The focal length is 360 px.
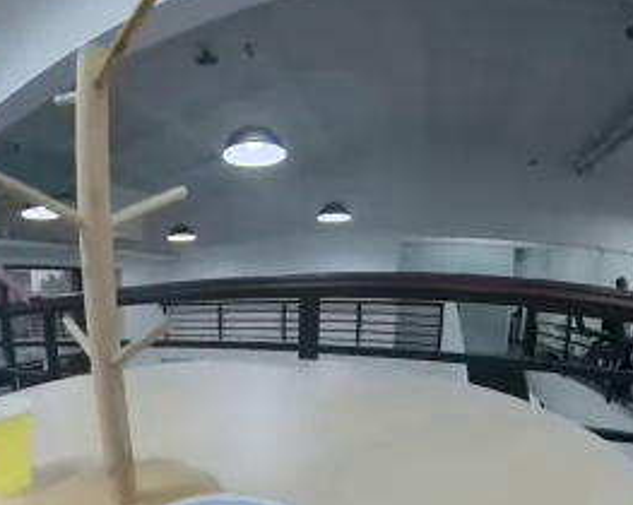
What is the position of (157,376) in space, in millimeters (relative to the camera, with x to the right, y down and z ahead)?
(-347, 257, 716)

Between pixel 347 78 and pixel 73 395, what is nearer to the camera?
pixel 73 395

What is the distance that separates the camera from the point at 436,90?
4.173m

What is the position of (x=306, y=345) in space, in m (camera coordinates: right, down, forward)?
(-0.026, 0.288, 1.148)

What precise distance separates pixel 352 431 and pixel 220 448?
0.564ft

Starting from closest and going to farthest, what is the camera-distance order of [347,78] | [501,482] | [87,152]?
1. [87,152]
2. [501,482]
3. [347,78]

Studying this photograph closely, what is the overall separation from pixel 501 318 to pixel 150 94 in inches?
264.62

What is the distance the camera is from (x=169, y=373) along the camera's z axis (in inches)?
28.99

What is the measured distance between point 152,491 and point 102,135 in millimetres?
253

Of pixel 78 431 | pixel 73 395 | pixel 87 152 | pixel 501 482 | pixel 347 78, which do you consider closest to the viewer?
pixel 87 152

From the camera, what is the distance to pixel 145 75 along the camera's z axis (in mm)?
3410

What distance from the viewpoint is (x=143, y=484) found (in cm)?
21.5

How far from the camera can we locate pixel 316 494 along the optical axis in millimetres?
259

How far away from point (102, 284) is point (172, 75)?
3.935 m

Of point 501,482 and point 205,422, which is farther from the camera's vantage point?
point 205,422

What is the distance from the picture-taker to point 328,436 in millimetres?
399

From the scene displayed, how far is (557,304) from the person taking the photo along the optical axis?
0.985 meters

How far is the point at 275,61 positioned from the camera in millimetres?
3593

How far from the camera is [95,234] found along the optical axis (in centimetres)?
20.5

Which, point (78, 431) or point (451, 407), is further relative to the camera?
point (451, 407)

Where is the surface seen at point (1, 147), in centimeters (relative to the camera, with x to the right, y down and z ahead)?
(-350.0, -156.9, 353.4)

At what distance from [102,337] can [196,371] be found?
0.631 metres

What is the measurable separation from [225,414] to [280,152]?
9.222 ft
